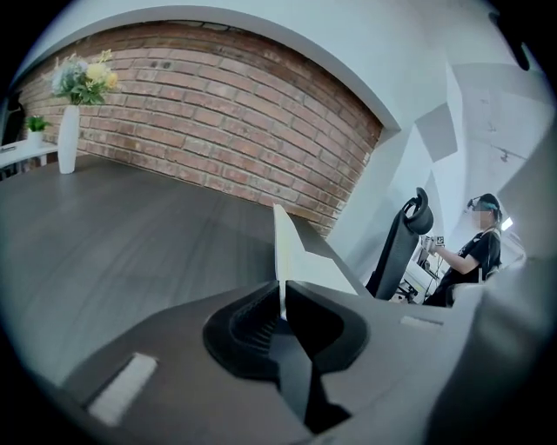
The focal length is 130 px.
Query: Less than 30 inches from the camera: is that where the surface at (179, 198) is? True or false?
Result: true
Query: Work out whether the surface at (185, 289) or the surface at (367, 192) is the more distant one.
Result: It's the surface at (367, 192).
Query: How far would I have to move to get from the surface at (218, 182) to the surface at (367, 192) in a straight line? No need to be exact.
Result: Just about 28 inches.
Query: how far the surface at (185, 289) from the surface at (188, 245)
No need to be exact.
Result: Close to 4 inches.
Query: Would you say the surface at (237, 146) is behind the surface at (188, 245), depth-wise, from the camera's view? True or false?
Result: true
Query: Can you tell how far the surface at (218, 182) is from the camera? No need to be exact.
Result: The surface at (218, 182) sits about 20 inches away.
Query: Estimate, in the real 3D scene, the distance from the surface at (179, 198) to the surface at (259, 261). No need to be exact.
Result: That's roughly 12 inches.
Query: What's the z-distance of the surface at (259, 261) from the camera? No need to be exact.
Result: Roughly 10 inches.
